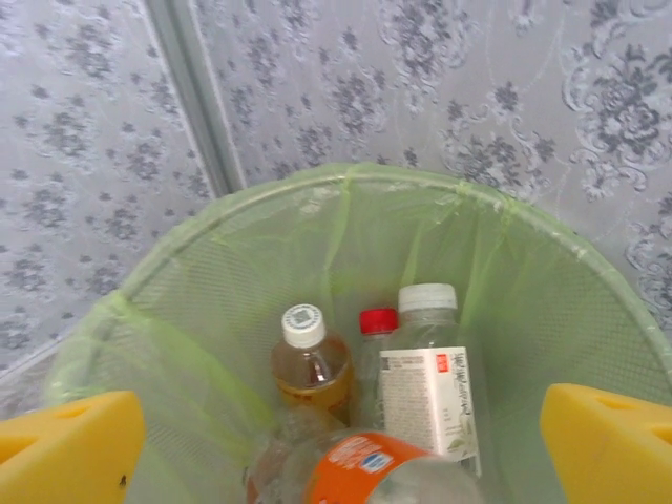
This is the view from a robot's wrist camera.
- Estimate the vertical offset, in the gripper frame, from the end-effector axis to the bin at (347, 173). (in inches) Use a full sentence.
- From the hand camera's perspective, the bin at (347, 173) is offset from the gripper centerline by 0.3 in up.
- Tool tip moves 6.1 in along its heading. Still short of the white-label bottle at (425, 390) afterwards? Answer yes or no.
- no
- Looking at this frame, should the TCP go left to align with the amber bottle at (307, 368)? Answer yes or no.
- yes
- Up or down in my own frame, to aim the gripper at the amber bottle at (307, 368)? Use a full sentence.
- For pointing at the amber bottle at (307, 368), the required vertical shift in the gripper's frame is down.
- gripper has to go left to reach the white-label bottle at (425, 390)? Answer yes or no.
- no
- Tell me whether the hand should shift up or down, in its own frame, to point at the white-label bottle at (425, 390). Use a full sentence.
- For pointing at the white-label bottle at (425, 390), the required vertical shift in the gripper's own frame is down.
